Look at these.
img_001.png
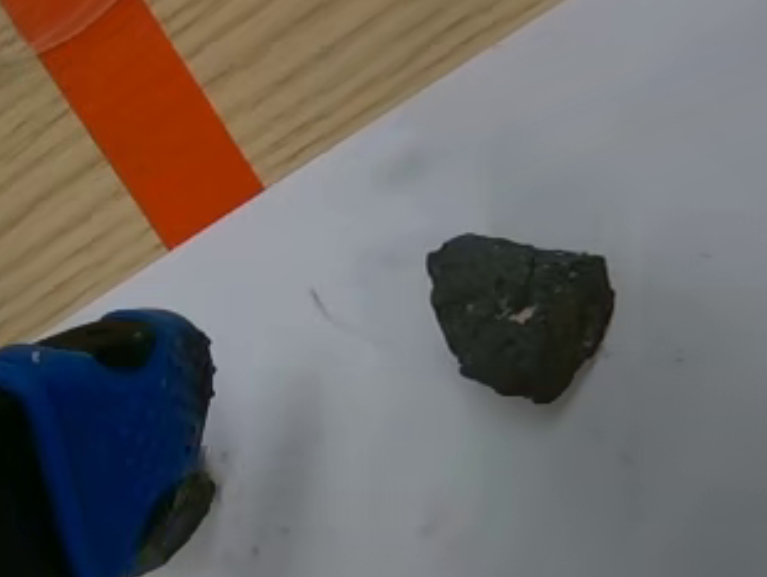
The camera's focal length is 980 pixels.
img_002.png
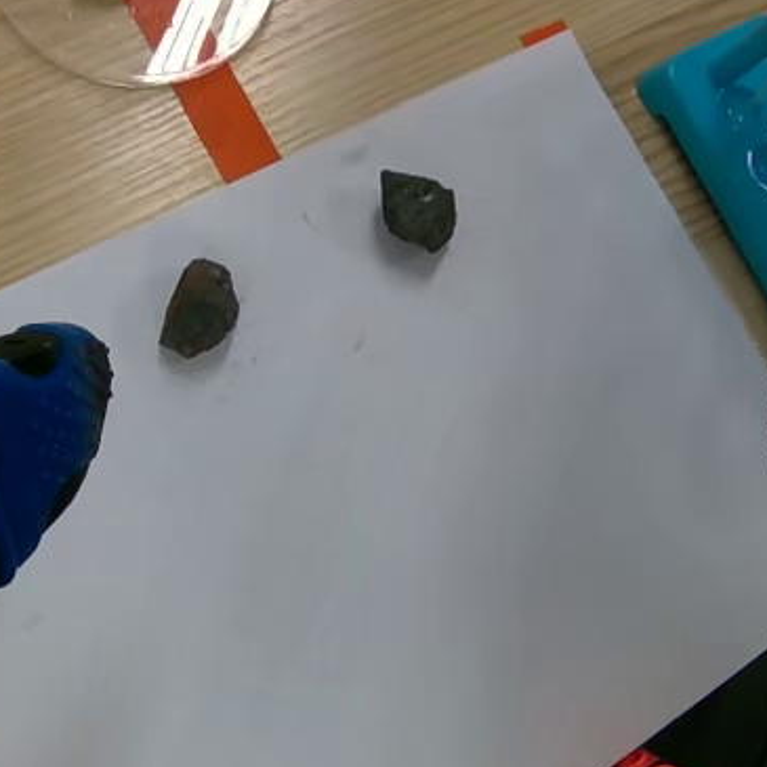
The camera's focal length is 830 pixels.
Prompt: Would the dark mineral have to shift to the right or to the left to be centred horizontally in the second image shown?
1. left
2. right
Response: 2

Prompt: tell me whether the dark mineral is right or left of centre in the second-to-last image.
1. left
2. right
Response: 2

